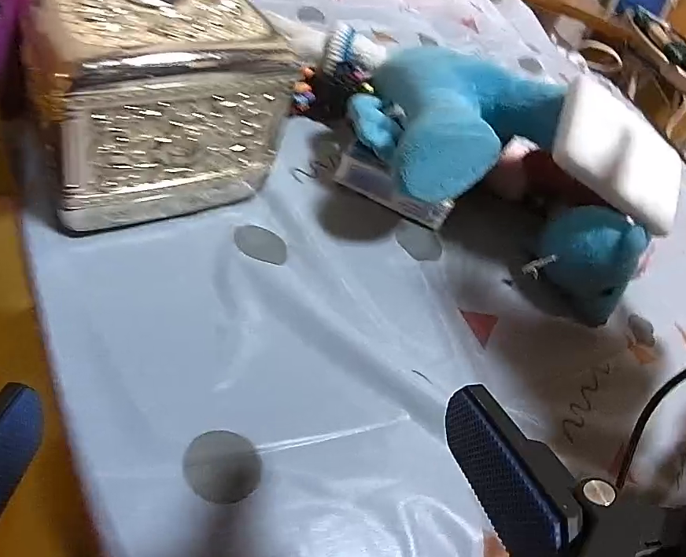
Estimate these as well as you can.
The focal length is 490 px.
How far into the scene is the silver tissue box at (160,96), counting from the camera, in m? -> ~0.177 meters
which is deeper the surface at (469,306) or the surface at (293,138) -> The surface at (293,138)
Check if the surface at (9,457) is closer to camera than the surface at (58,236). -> Yes
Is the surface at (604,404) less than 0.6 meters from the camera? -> Yes
